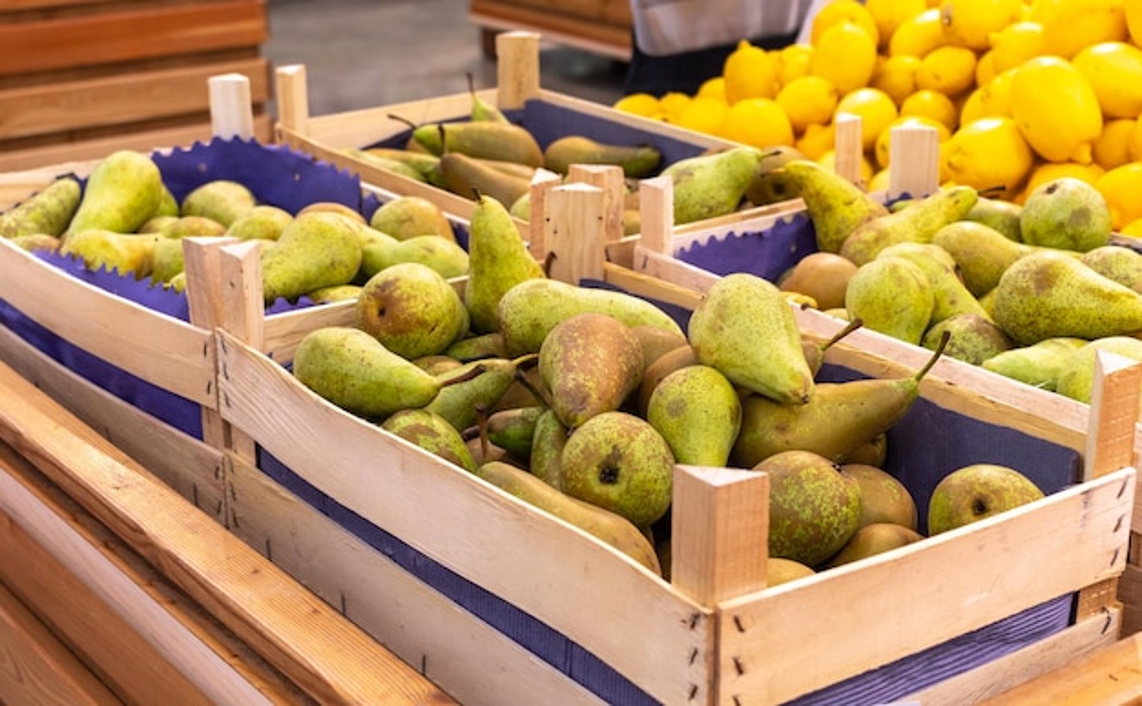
Tip to tip, the pear @ (x=825, y=418) measures about 13 centimeters.
Side to side, the width of the yellow lemon @ (x=1055, y=110) is about 7 centimeters.
From the yellow lemon @ (x=1055, y=110) to the pear @ (x=825, y=418) it is 60 centimeters.
The longest visible dimension of the yellow lemon @ (x=1055, y=110) is 9 centimeters.
From the camera's viewpoint, the farther of the pear @ (x=825, y=418) and the yellow lemon @ (x=1055, y=110) is the yellow lemon.
